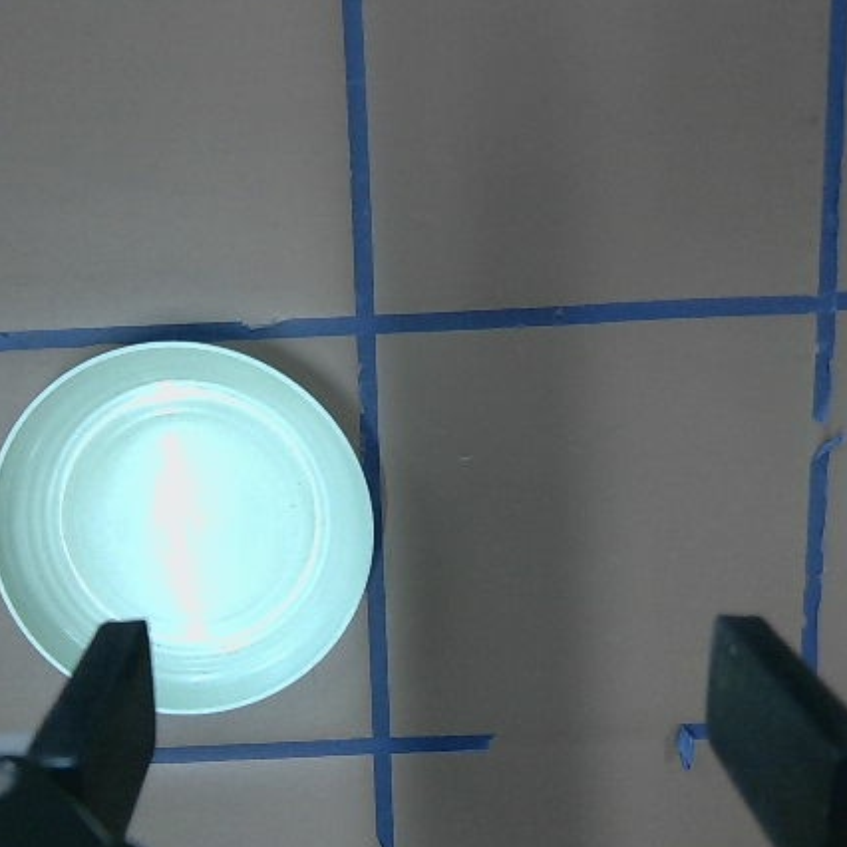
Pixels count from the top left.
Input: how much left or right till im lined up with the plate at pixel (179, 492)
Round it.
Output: 0.11 m to the left
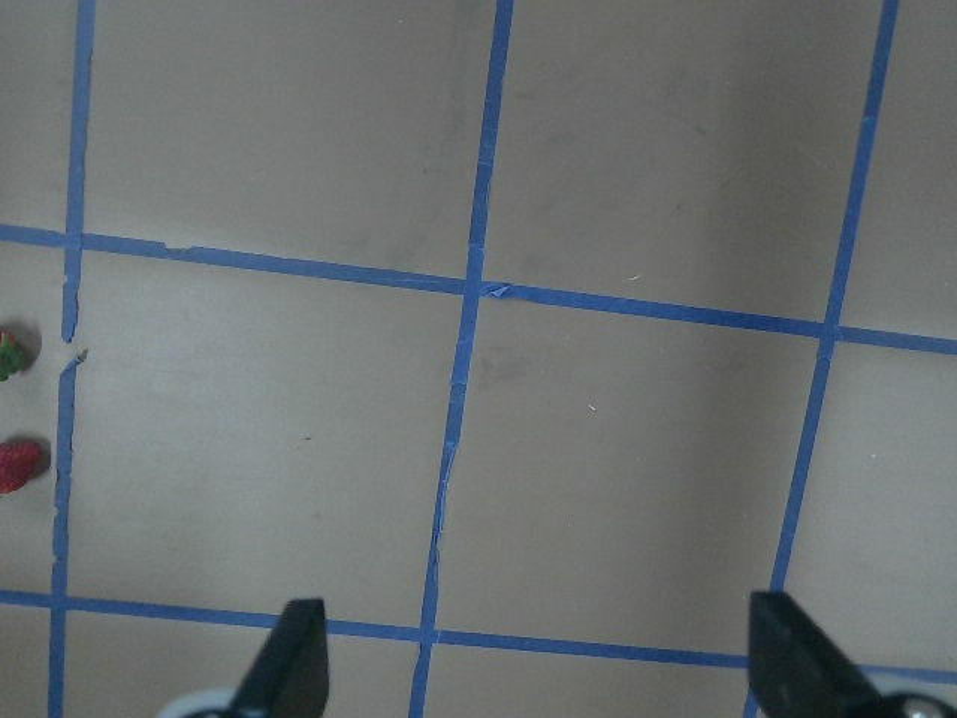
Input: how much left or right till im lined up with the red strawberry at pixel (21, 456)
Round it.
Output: 0.30 m to the left
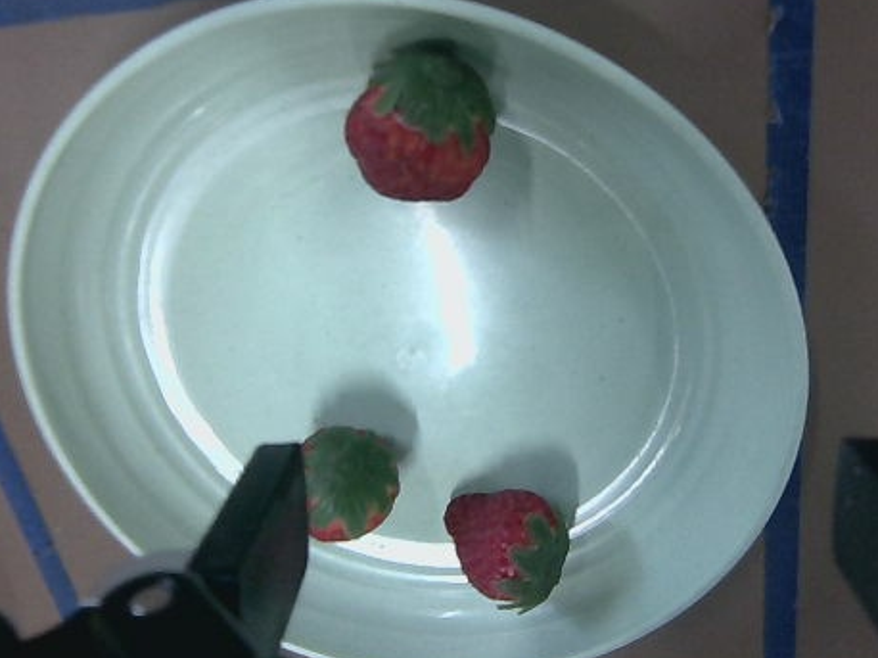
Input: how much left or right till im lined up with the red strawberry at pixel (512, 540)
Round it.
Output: 0.01 m to the left
